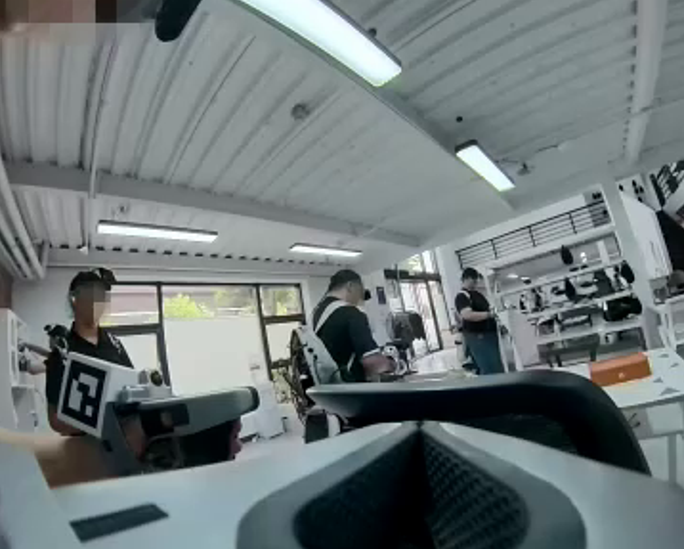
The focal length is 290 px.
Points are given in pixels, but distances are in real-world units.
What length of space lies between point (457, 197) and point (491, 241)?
300.0cm

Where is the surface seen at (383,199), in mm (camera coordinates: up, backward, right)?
(987, -3739, 514)

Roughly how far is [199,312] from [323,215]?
2.642m

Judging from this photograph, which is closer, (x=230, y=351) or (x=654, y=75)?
(x=654, y=75)

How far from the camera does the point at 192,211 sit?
9.784ft

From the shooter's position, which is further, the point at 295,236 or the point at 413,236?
the point at 413,236

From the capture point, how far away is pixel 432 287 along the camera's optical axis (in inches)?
239.50

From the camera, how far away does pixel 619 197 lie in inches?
107.19

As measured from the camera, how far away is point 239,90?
183.4cm

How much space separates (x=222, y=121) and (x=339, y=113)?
886mm

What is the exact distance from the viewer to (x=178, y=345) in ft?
14.577

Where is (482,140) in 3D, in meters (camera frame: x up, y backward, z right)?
(1.414, -2.577, 1.373)

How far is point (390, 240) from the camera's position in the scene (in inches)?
191.92

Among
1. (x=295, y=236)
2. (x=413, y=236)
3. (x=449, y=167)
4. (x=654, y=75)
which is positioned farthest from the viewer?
(x=413, y=236)

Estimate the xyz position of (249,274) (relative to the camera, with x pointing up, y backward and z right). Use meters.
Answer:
(0.004, -5.309, -1.665)

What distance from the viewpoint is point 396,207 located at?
4032mm

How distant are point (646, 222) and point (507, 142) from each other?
165.14 inches

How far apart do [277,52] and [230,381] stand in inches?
181.62

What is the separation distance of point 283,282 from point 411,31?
4845 mm

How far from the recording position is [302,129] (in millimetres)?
2297

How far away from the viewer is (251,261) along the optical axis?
17.160 feet

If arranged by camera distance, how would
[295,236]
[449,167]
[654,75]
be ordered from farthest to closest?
1. [295,236]
2. [449,167]
3. [654,75]

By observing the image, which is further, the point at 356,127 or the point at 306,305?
the point at 306,305
